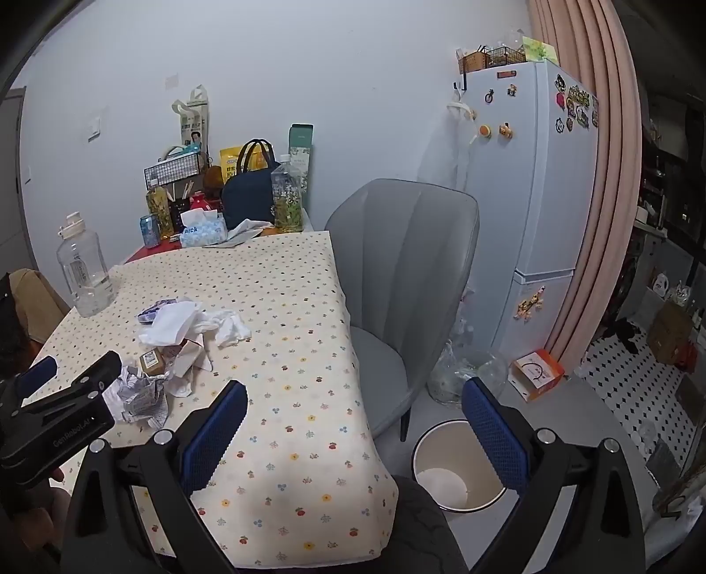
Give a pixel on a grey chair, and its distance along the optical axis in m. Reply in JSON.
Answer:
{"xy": [406, 283], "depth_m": 0.717}

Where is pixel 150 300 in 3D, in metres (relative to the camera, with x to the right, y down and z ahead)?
(-0.417, -0.004, 0.447)

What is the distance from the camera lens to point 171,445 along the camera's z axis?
0.060m

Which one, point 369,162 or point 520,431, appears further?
point 369,162

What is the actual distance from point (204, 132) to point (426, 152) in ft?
3.288

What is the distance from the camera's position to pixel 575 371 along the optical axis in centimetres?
117.7

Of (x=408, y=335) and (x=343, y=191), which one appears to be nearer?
(x=408, y=335)

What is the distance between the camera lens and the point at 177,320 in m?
0.300

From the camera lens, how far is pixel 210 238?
2.233 ft

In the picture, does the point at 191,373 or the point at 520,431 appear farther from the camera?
the point at 191,373

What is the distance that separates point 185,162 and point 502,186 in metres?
1.256

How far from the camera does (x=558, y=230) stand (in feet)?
2.722

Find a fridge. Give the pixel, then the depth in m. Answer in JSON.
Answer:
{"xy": [543, 186], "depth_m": 0.706}

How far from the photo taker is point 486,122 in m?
0.856

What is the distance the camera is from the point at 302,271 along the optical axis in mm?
548

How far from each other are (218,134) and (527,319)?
62.23 inches

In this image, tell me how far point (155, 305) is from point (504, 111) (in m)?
1.263

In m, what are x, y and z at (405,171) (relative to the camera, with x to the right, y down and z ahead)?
(0.248, -0.620, 1.158)

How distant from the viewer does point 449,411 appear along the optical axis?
1.072 meters

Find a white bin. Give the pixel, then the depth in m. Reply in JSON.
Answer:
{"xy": [459, 468], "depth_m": 0.647}
